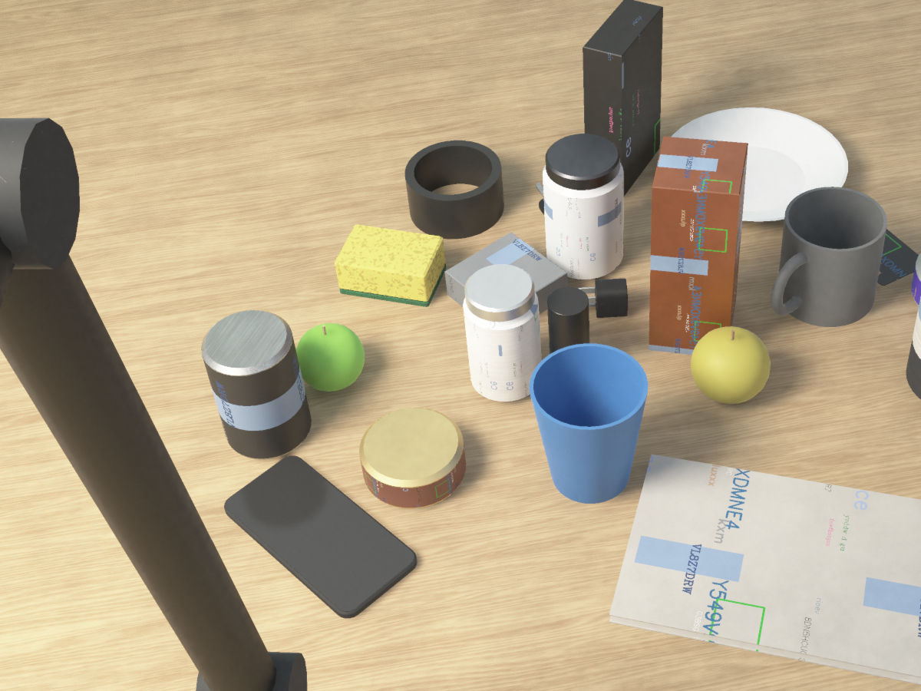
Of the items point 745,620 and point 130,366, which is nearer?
point 745,620

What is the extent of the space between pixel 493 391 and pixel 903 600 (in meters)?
0.372

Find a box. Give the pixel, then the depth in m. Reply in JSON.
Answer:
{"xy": [694, 240], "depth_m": 1.163}

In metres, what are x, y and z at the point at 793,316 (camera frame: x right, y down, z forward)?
(0.297, -0.026, 1.278)

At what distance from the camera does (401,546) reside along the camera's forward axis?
1123mm

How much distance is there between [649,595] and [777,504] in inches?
5.26

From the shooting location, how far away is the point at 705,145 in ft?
3.825

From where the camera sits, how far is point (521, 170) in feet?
4.782

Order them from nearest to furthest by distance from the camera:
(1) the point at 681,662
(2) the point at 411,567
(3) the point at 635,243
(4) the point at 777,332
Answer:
(1) the point at 681,662
(2) the point at 411,567
(4) the point at 777,332
(3) the point at 635,243

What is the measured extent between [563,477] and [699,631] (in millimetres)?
164

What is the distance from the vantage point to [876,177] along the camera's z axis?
4.611 ft

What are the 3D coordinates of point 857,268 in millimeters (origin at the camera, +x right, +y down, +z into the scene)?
(337, -65, 1220)

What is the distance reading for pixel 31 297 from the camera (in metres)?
0.546

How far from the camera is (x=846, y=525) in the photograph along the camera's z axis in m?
1.102

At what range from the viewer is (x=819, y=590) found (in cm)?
106.2

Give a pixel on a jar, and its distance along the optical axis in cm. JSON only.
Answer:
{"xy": [502, 331], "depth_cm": 116.7}

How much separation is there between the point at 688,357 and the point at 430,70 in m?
0.519

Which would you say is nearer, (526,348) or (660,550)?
(660,550)

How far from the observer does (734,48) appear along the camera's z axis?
157.9 centimetres
